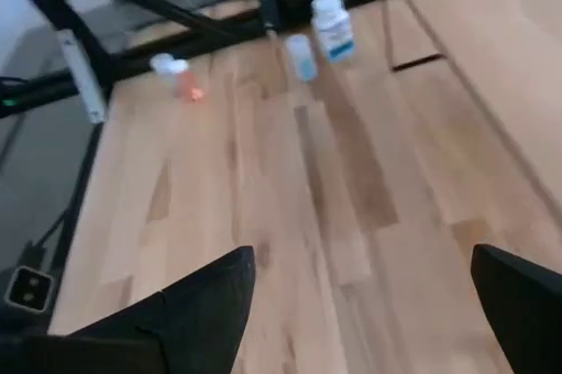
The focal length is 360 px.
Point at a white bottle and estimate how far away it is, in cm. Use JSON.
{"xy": [331, 23], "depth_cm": 50.4}
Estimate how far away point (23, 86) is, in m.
0.657
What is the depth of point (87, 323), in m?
0.377
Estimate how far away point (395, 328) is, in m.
0.314
